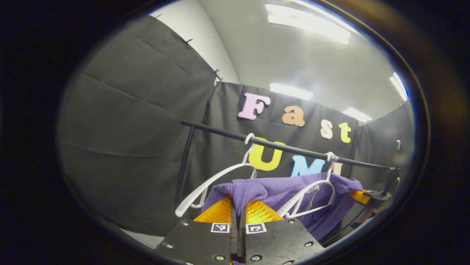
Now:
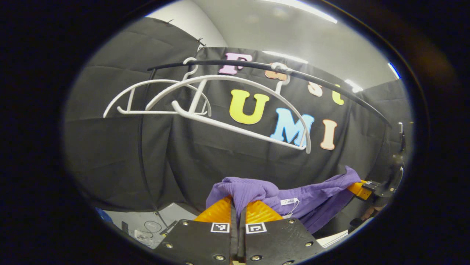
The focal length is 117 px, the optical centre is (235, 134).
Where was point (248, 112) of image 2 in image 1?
[266, 159]
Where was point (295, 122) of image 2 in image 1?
[308, 166]
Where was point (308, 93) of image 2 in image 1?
[320, 137]
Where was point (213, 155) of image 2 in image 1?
hidden
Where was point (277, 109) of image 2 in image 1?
[293, 157]
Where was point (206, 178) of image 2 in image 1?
hidden
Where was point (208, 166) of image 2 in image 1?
hidden
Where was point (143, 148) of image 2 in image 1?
[159, 189]
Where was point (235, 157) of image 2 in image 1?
hidden
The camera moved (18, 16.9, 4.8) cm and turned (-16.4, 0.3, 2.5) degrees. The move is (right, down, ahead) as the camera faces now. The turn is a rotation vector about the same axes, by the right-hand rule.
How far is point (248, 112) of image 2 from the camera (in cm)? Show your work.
Same point in image 1: (266, 159)
Lens distortion: too large to triangulate
Estimated depth ≈ 103.8 cm
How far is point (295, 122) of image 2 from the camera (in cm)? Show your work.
Same point in image 1: (308, 166)
Lens distortion: too large to triangulate
Estimated depth ≈ 96.4 cm
